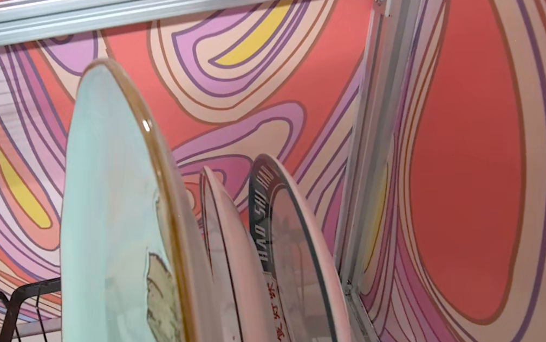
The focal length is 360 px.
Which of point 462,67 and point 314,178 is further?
point 314,178

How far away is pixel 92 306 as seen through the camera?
0.605 ft

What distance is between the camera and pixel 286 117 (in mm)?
478

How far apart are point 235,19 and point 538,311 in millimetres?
351

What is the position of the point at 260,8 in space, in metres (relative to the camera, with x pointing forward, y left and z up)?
(0.392, 0.017, 0.159)

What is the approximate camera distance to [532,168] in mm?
291

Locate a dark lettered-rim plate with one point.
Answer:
(306, 280)

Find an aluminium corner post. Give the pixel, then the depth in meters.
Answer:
(384,140), 0.486 meters

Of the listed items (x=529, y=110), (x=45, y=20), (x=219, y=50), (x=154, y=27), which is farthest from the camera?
(x=219, y=50)

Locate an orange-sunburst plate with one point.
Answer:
(233, 253)

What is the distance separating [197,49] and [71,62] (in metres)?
0.14

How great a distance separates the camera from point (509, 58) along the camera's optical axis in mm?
299

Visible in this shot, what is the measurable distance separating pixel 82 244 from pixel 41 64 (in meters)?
0.28

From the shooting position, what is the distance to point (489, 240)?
0.34 m

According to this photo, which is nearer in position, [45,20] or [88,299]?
[88,299]

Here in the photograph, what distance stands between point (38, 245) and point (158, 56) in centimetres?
33.7

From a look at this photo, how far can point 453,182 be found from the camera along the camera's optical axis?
377mm

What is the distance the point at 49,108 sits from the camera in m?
0.39

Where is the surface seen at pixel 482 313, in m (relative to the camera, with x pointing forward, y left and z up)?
(0.359, -0.183, -0.120)

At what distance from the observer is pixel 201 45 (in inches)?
15.73
